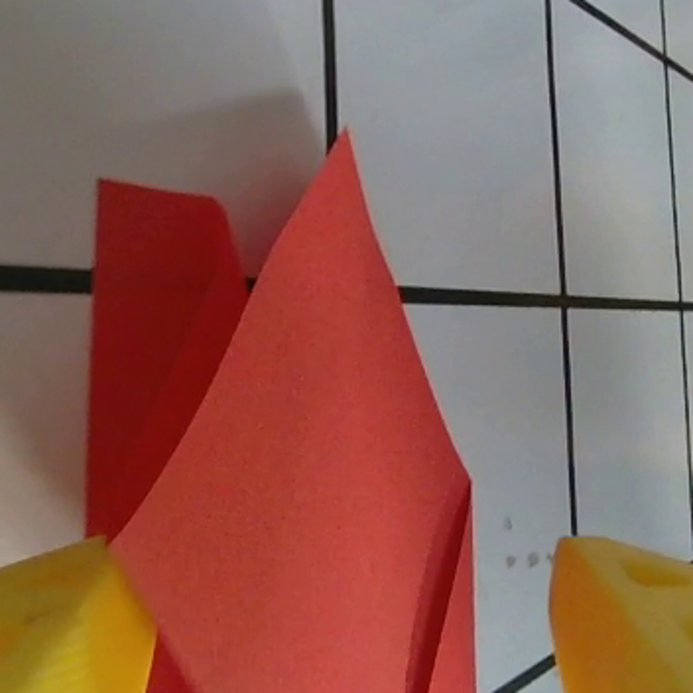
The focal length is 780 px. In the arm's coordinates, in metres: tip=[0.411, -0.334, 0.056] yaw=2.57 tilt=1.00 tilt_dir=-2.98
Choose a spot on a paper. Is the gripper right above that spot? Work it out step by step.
Paper: pixel (335, 575)
Going straight down, the gripper lands at: (137, 533)
Error right in the picture ≈ 0.030 m
Error up in the picture ≈ -0.009 m
Picture right, in the arm's axes = (cos(yaw), sin(yaw)) = (cos(2.57), sin(2.57)) = (-0.841, 0.541)
Picture up, in the arm's axes = (-sin(yaw), cos(yaw)) = (-0.541, -0.841)
Move = error right * picture right + error up * picture up = 0.030 * (-0.841, 0.541) + (-0.009) * (-0.541, -0.841) = (-0.020, 0.024) m
Goal = tip + move = (0.411, -0.334) + (-0.020, 0.024) = (0.391, -0.310) m
Length of the move = sqrt((-0.020)^2 + 0.024^2) = 0.031 m
Lined up (within 0.02 m)? 0.031 >= 0.02, so no
